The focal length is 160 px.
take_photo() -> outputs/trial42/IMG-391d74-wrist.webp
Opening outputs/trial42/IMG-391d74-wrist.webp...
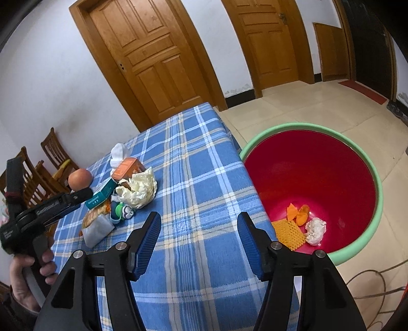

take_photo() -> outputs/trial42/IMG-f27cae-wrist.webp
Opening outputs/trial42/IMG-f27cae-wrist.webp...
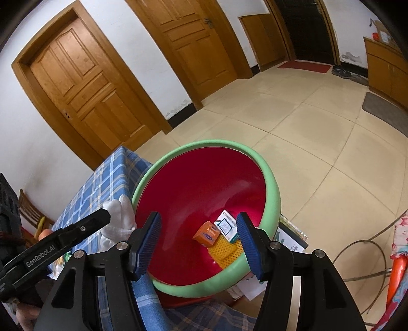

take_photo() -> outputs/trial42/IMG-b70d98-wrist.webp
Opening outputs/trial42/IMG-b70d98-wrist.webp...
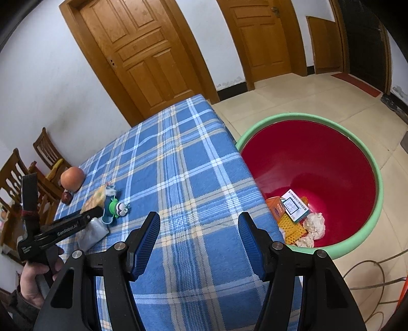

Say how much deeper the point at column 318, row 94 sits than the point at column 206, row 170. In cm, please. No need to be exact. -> 90 cm
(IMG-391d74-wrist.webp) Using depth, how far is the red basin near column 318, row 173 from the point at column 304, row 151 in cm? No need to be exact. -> 7 cm
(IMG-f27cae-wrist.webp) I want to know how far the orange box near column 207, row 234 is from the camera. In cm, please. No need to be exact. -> 36 cm
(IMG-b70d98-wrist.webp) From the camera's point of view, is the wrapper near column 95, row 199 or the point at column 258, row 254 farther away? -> The wrapper near column 95, row 199
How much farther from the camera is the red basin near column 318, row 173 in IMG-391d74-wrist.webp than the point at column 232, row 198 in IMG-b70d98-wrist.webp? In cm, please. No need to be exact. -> 11 cm
